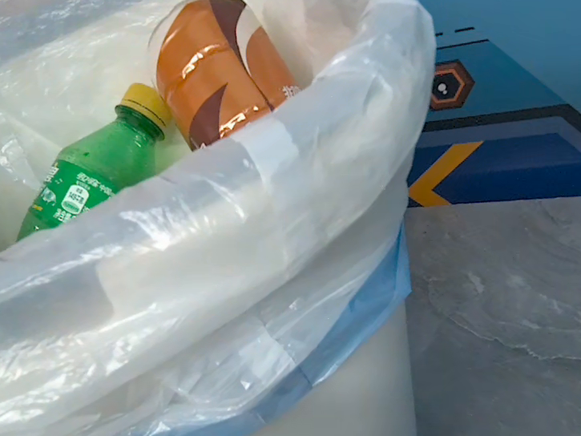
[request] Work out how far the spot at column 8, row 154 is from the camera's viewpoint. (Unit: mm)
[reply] It's about 324 millimeters away.
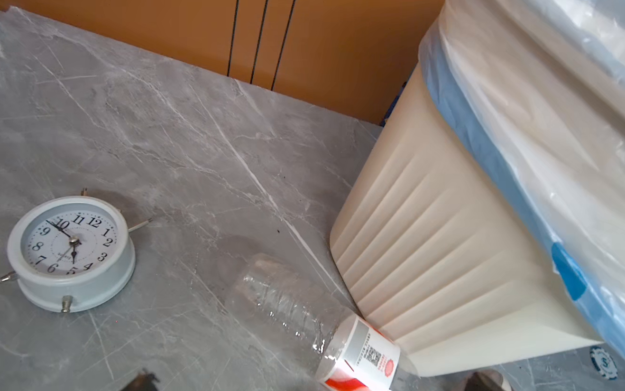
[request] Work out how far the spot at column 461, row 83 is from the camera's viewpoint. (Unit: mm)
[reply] It's about 181 millimeters away.
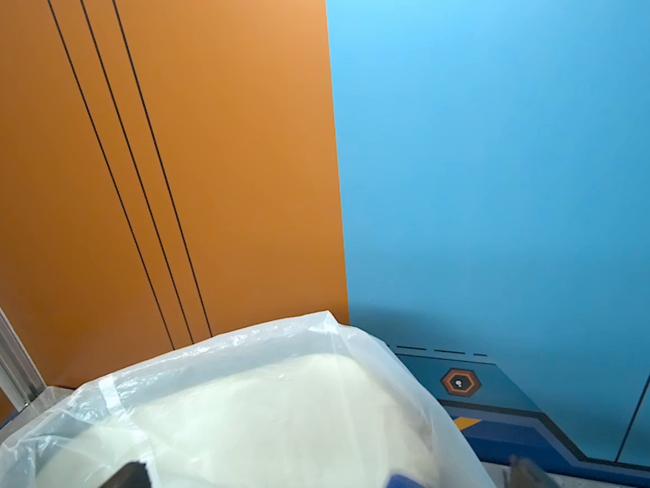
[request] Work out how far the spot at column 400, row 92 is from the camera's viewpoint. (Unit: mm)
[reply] It's about 334 millimeters away.
